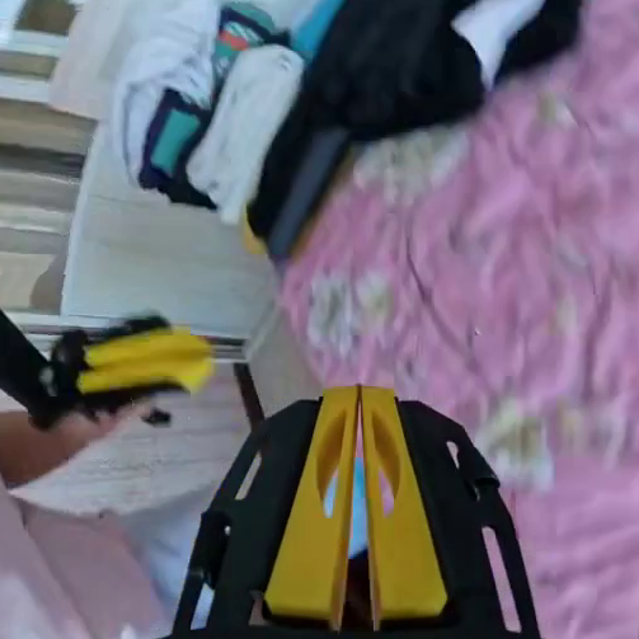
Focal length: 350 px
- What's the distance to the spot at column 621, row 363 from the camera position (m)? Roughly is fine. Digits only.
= 0.23
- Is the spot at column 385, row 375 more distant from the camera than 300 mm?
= Yes.
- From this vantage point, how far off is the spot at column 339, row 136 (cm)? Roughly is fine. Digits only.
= 52
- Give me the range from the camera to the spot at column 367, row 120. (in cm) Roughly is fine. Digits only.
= 46
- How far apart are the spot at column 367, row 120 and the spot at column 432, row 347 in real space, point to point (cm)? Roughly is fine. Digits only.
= 33
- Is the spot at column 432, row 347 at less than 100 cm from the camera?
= Yes.
